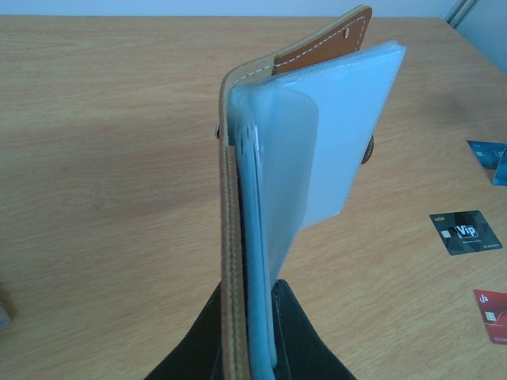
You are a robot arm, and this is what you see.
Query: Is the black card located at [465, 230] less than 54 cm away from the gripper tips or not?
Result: Yes
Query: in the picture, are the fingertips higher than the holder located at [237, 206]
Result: No
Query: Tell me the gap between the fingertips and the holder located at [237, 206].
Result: 4.2 cm
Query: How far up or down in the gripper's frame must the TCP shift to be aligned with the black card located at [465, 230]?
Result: 14.2 cm down
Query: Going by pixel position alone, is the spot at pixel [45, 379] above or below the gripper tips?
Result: Below
